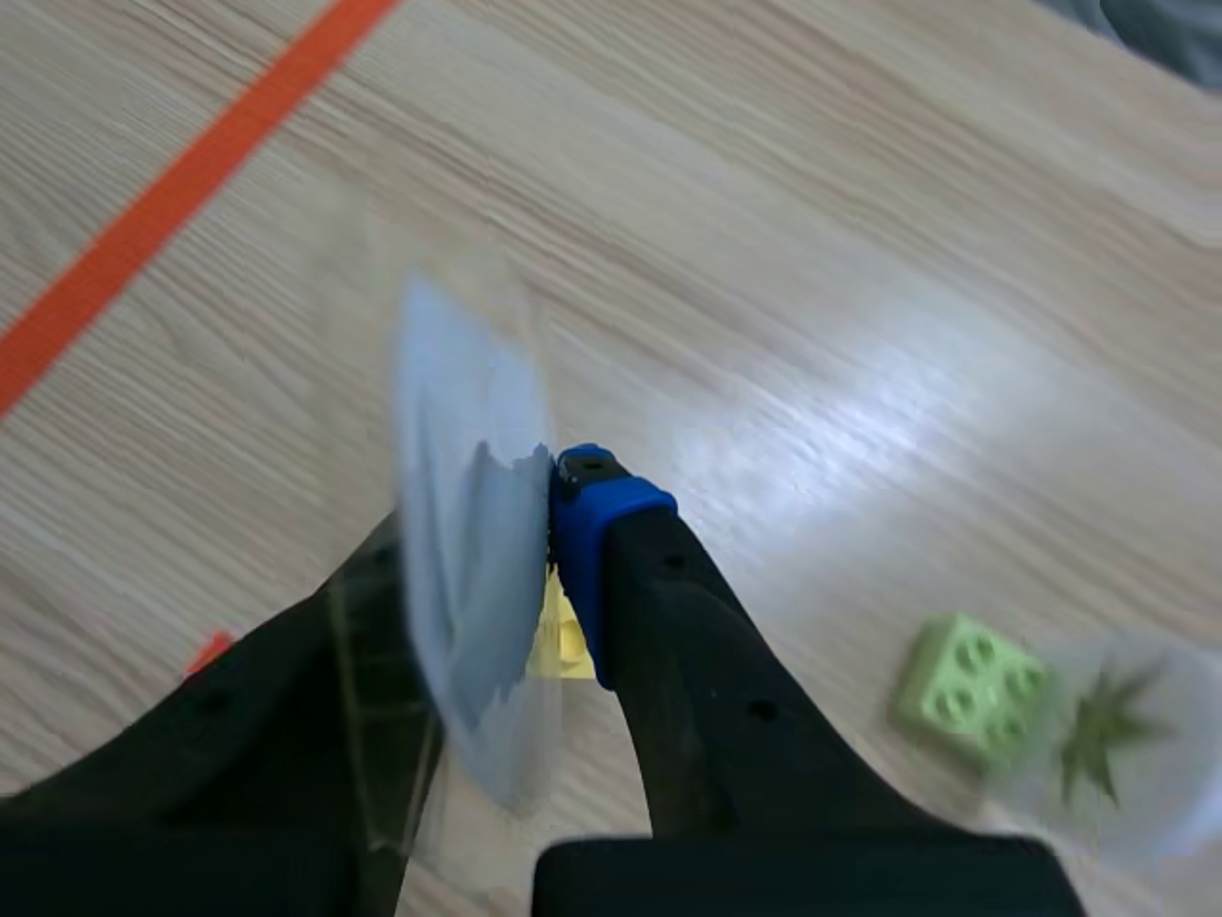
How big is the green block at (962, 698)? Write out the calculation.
Physical span ≈ 4.0 cm
Edges: (936, 743), (1001, 635)
Span in the image = √((1001 − 936)² + (743 − 635)²) = 126 px
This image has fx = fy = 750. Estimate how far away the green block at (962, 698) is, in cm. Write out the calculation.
Distance = focal length × physical span ÷ span in the image = 750 × 4.0 ÷ 126 = 23.8 cm
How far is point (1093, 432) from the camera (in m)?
0.27
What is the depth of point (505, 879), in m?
0.21
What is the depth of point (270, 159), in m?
0.27
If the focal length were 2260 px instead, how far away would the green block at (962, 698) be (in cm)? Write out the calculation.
Distance = focal length × physical span ÷ span in the image = 2260 × 4.0 ÷ 126 = 71.7 cm
